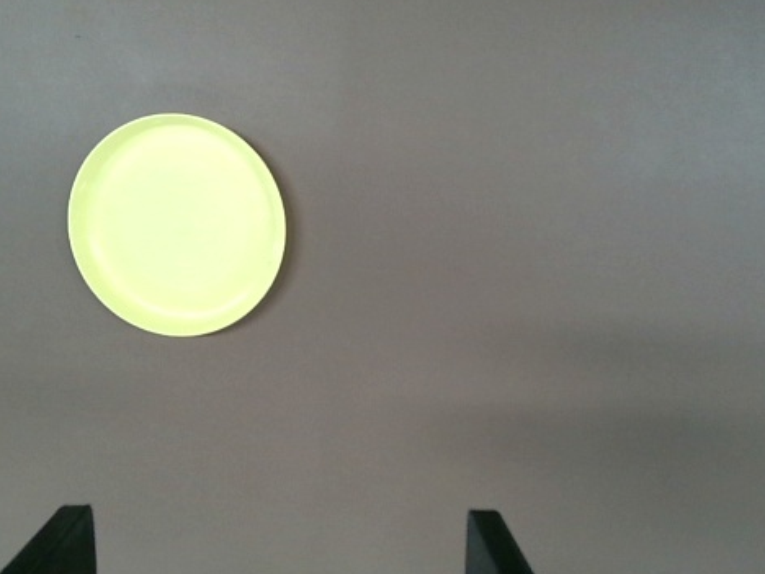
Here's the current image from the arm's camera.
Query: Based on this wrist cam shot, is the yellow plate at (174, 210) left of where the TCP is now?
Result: yes
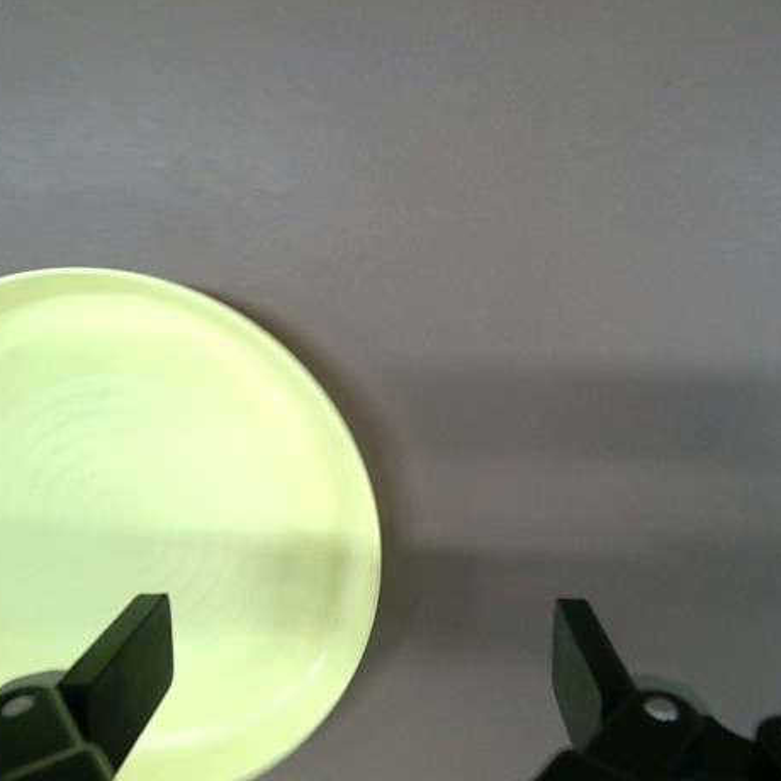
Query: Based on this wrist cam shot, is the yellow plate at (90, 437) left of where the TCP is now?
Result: yes
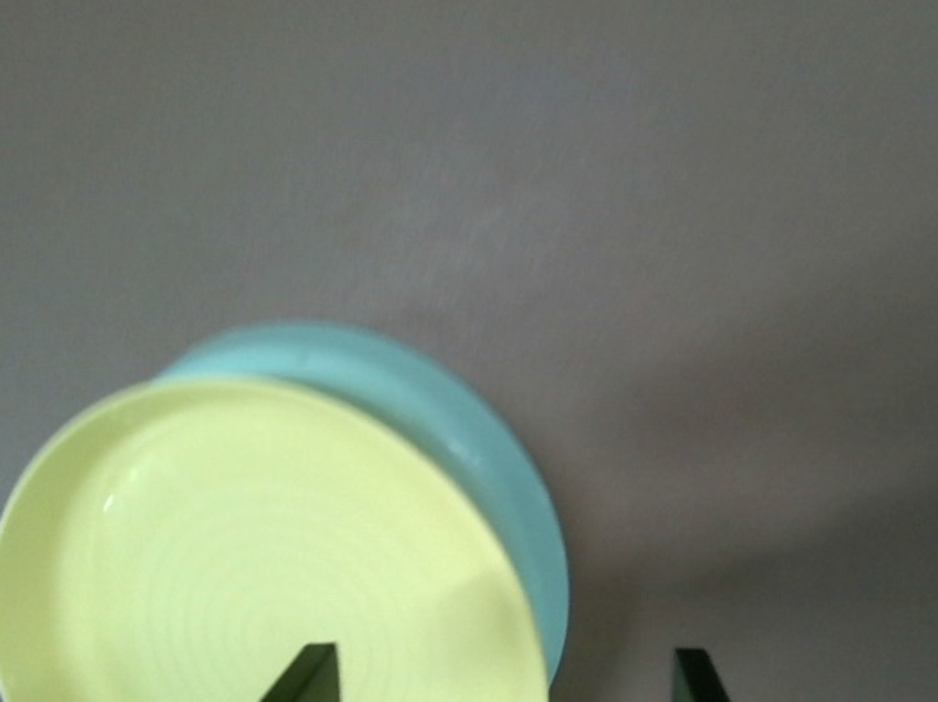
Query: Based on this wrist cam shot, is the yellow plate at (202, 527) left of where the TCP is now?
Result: yes
